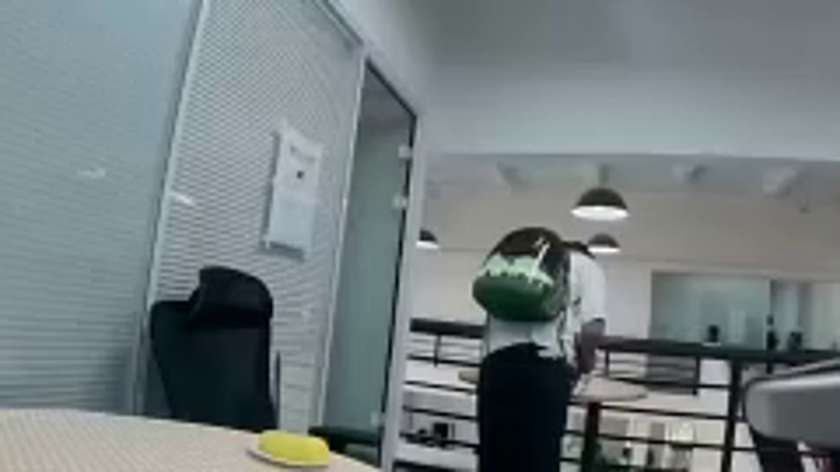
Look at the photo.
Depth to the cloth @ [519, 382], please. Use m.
1.91
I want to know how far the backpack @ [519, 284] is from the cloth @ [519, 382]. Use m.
0.37
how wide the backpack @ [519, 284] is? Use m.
0.34
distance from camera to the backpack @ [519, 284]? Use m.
1.92
